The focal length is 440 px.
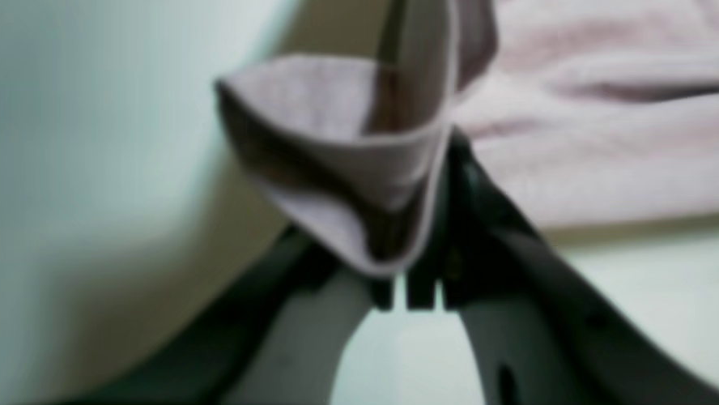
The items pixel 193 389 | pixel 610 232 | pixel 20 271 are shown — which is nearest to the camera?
pixel 193 389

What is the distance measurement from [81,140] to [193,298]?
53 millimetres

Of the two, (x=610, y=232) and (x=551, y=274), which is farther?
(x=610, y=232)

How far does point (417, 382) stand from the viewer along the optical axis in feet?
0.486

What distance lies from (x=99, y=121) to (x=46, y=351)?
0.062 m

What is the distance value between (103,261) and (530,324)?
4.47 inches

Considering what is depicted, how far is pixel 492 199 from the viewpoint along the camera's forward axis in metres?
0.091

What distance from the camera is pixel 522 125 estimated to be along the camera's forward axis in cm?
15.8

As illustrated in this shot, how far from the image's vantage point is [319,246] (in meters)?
0.085

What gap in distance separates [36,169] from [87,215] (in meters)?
0.017

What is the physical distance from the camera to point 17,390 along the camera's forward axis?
0.124m

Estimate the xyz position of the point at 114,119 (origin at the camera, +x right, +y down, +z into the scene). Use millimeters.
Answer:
(-67, -23, 130)

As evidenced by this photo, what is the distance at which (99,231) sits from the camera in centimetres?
12.9

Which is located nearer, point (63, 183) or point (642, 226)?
point (63, 183)

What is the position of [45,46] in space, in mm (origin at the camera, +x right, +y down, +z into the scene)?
(-84, -42, 126)

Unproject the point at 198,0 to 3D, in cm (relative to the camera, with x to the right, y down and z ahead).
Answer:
(-4.8, -6.1, 13.6)

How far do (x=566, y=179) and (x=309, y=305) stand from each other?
12.6cm

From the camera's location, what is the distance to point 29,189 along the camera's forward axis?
0.124 metres

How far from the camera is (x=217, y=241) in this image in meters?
0.136

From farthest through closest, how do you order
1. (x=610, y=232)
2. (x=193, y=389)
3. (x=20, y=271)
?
(x=610, y=232) → (x=20, y=271) → (x=193, y=389)

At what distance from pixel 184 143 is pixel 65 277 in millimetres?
46

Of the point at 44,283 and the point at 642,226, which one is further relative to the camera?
the point at 642,226

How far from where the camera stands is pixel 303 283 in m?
0.075
